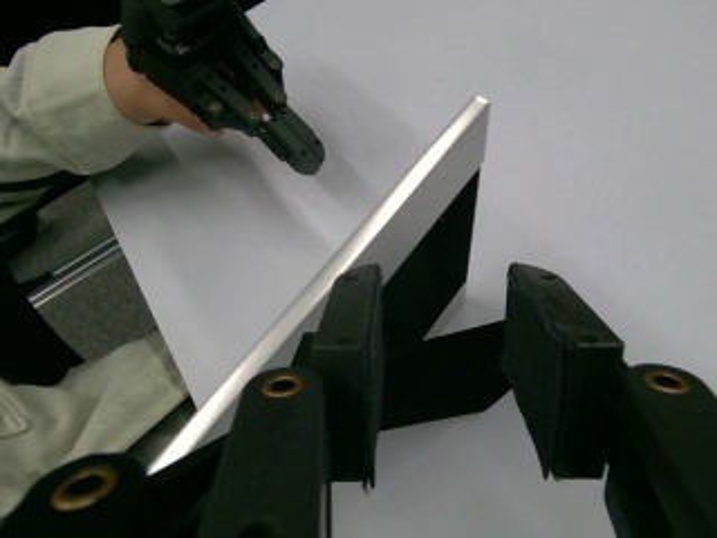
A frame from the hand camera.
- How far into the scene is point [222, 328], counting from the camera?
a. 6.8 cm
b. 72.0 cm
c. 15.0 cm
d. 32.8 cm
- d
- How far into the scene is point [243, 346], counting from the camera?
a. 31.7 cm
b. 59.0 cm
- a
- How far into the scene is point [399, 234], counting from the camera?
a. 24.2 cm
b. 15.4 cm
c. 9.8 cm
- b
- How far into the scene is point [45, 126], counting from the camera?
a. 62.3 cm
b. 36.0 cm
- b
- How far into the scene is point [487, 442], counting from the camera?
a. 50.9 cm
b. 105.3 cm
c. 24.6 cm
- c
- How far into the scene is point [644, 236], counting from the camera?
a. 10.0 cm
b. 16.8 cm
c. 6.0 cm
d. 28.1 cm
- d
